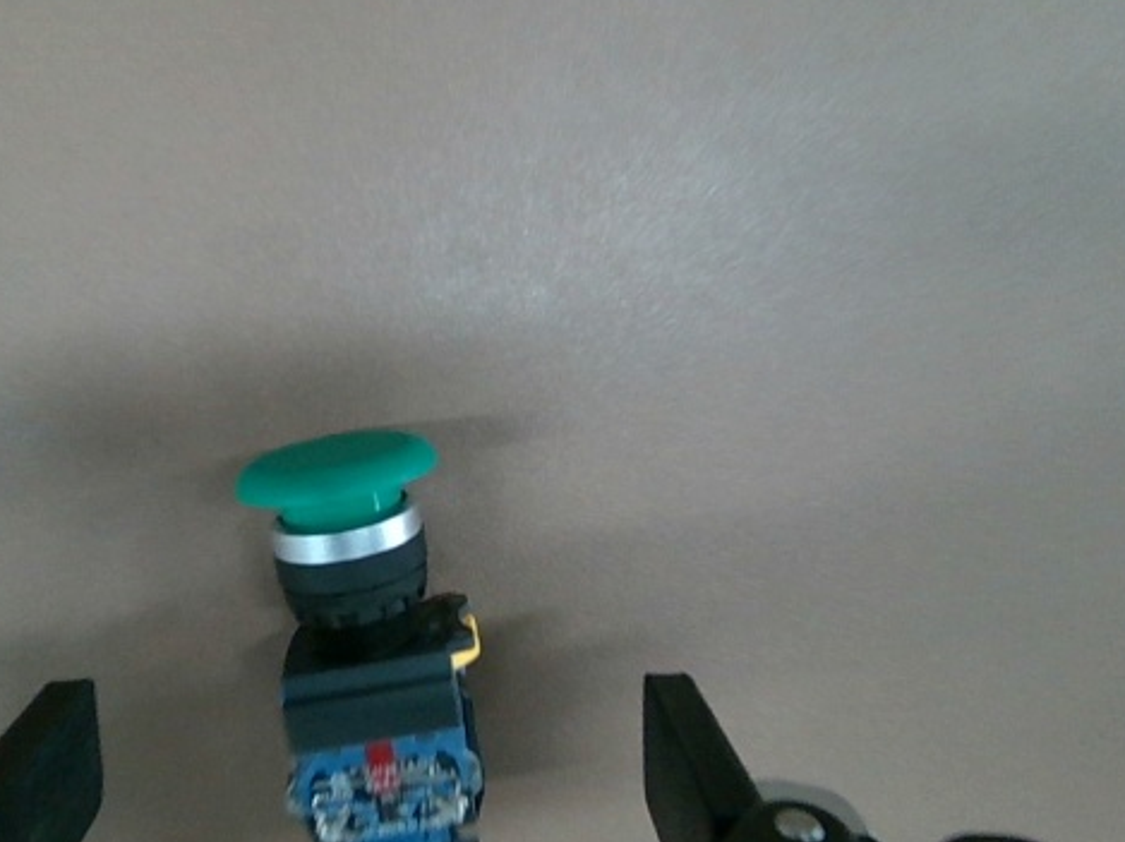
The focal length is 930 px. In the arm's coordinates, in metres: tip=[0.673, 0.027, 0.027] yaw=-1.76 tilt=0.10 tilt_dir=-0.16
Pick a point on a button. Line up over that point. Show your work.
Button: pixel (370, 689)
Going straight down, the gripper lands at: (371, 694)
Error right in the picture ≈ 0.000 m
Error up in the picture ≈ 0.001 m
Picture right, in the arm's axes = (cos(yaw), sin(yaw)) = (cos(-1.76), sin(-1.76)) = (-0.188, -0.982)
Picture up, in the arm's axes = (-sin(yaw), cos(yaw)) = (0.982, -0.188)
Move = error right * picture right + error up * picture up = 0.000 * (-0.188, -0.982) + 0.001 * (0.982, -0.188) = (0.001, 0.000) m
Target = tip + move = (0.673, 0.027) + (0.001, 0.000) = (0.674, 0.027) m
Length of the move = sqrt(0.001^2 + 0.000^2) = 0.001 m
Lined up already (within 0.02 m)? 0.001 < 0.02, so yes
